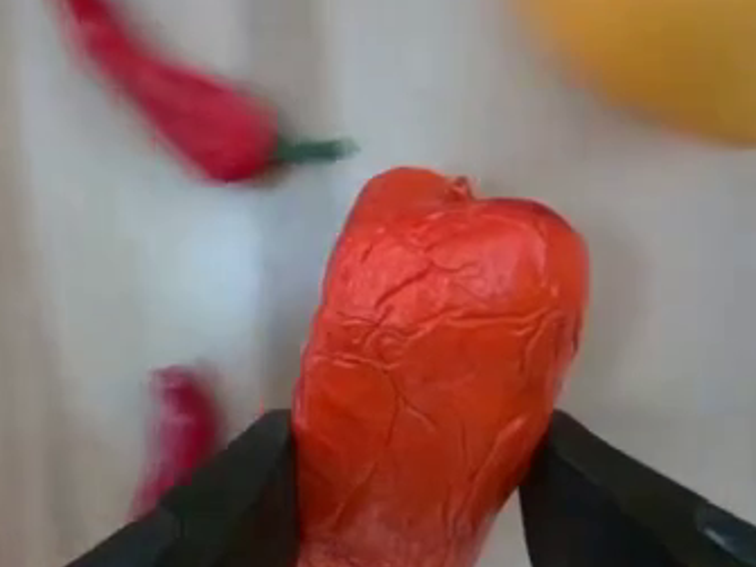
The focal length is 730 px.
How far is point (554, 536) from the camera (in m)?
0.090
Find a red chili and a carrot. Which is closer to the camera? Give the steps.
Red chili: pixel (208, 118), depth ≈ 11.9 cm
Carrot: pixel (454, 292), depth ≈ 8.6 cm
Compare the depths: 8.6 < 11.9
Closer: carrot
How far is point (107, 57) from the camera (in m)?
0.124
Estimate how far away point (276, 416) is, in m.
0.104
